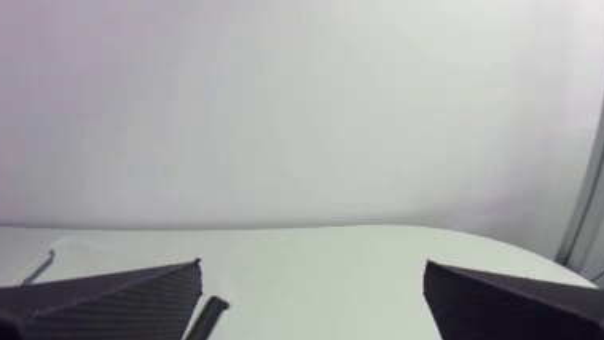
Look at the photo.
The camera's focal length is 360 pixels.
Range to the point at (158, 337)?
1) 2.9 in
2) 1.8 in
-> 1)
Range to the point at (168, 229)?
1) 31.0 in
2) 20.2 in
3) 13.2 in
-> 1)
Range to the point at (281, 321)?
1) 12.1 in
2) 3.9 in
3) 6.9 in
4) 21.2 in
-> 4)
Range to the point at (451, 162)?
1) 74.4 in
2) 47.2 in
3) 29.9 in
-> 3)
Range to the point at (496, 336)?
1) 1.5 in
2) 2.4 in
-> 2)
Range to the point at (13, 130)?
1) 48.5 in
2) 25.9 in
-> 2)
